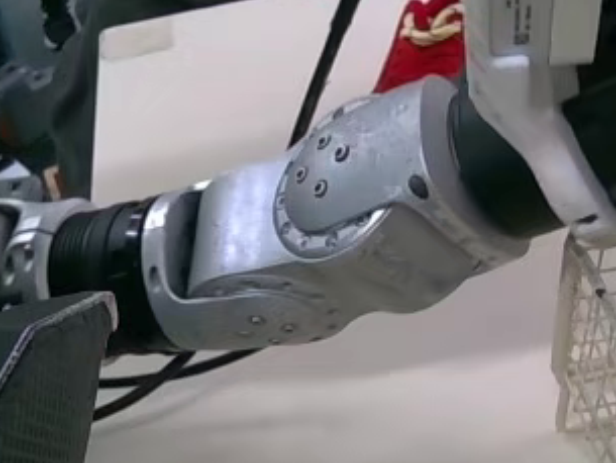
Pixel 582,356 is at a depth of 29 cm.
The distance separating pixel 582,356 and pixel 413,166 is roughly 13 cm.
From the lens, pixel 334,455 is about 32 cm away.
